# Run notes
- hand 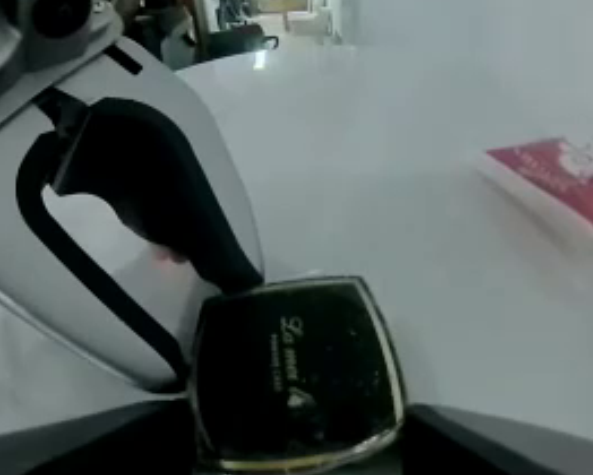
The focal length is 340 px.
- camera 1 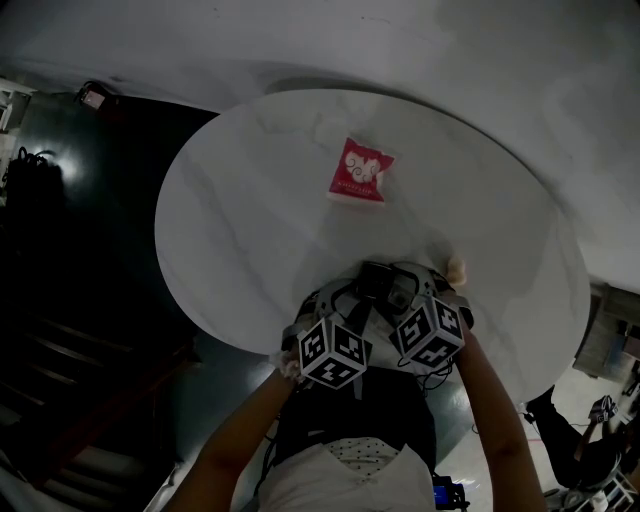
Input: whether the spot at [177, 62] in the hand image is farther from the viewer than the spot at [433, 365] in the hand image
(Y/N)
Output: Y.
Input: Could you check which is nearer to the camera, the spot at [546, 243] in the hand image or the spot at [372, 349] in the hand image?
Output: Looking at the spot at [546, 243] in the hand image and the spot at [372, 349] in the hand image, the camera sits closer to the spot at [372, 349] in the hand image.
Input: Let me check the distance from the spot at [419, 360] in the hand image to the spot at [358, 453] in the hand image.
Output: As the crow flies, the spot at [419, 360] in the hand image to the spot at [358, 453] in the hand image is 49 millimeters.
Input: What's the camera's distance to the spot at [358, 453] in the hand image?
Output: The spot at [358, 453] in the hand image has a depth from the camera of 79 millimeters.
